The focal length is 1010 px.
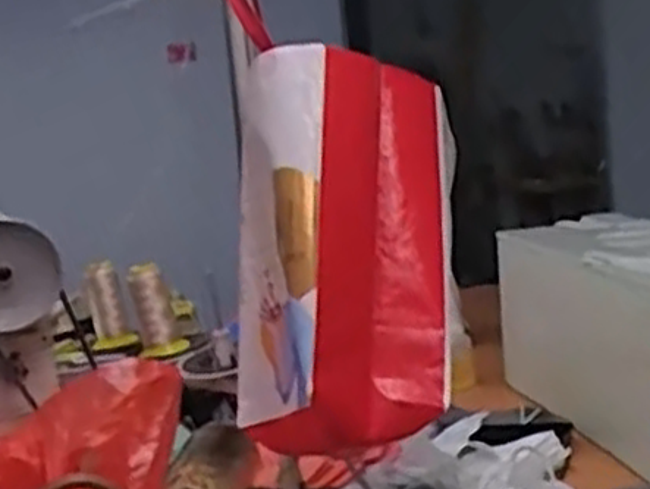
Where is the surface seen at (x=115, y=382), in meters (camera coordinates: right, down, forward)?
(-0.223, 0.147, 1.094)

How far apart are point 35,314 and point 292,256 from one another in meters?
0.364

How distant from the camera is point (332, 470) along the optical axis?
1.281 meters

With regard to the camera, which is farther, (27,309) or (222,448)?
(222,448)

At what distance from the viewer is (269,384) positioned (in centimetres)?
105.7

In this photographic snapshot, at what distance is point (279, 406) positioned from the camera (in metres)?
1.059

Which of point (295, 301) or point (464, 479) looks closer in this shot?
point (295, 301)

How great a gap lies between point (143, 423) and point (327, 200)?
345mm

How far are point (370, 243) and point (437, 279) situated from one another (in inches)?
3.00

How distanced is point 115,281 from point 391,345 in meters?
0.560

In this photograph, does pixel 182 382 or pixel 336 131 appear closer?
pixel 336 131

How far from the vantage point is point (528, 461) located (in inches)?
55.16

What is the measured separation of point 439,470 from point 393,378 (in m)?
0.402

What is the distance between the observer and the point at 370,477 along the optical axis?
1284 millimetres

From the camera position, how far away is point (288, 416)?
40.24 inches

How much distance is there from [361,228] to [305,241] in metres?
0.092

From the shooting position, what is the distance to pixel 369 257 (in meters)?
1.005

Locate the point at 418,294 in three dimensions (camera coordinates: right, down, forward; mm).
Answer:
(90, 48, 965)

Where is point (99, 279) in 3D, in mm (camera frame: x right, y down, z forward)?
(-298, 46, 1356)

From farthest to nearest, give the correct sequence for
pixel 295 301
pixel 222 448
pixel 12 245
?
pixel 222 448, pixel 12 245, pixel 295 301

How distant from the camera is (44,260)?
1.105 m

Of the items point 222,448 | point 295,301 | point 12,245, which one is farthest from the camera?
point 222,448

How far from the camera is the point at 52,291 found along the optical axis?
1123 millimetres
